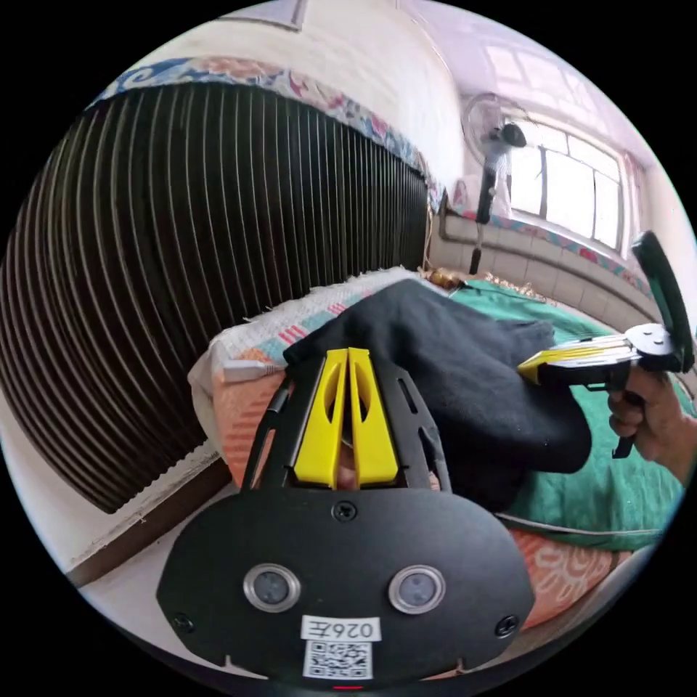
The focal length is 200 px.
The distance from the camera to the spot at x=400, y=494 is 50 mm.
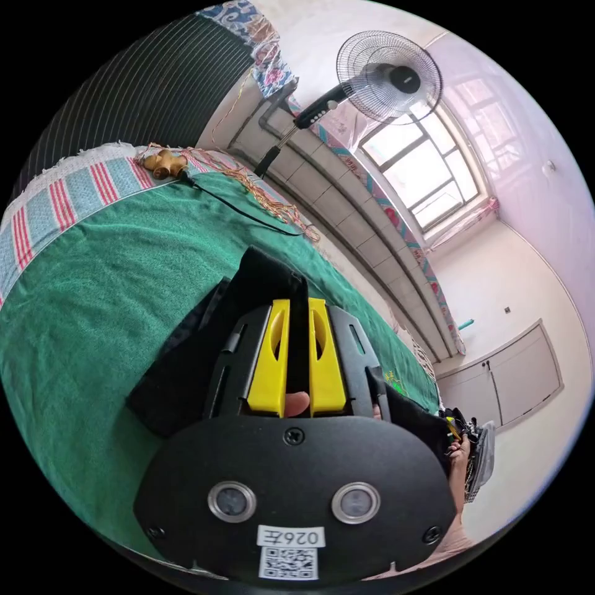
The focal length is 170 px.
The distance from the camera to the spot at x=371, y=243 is 1208 mm.
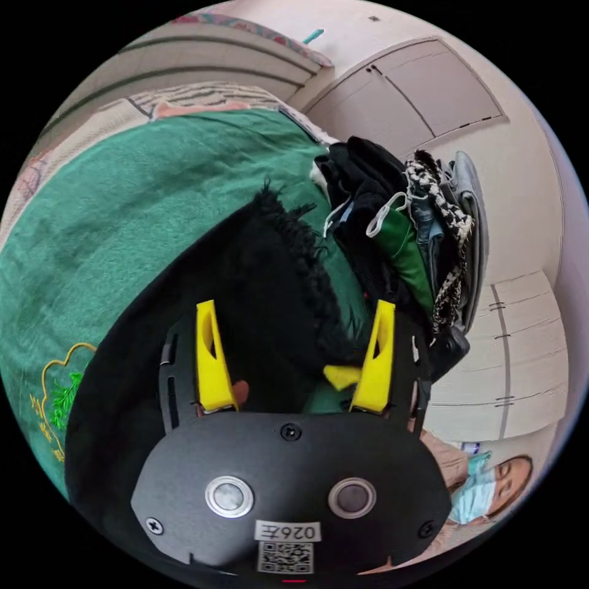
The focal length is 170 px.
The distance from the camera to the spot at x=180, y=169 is 171 mm.
